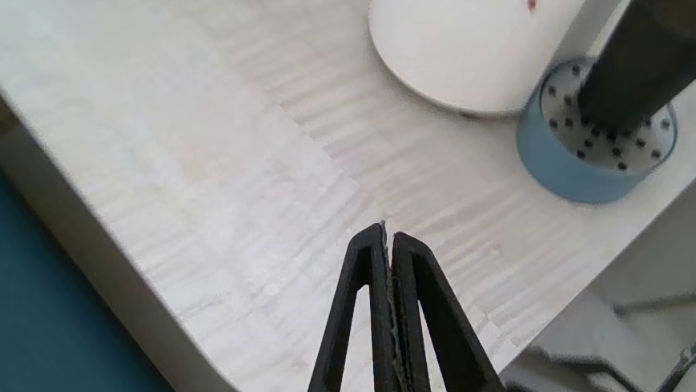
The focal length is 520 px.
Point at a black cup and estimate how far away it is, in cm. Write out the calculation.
Pixel: (689, 17)
Edge pixels: (628, 8), (690, 82)
Size in the image = sqrt((690 - 628)^2 + (82 - 8)^2) = 97 px
True size: about 6.6 cm
Depth = focal length * true size / size in the image = 520 * 6.6 / 97 = 35.4 cm
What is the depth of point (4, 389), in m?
0.65
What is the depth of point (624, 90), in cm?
39.1
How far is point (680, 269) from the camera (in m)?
1.28
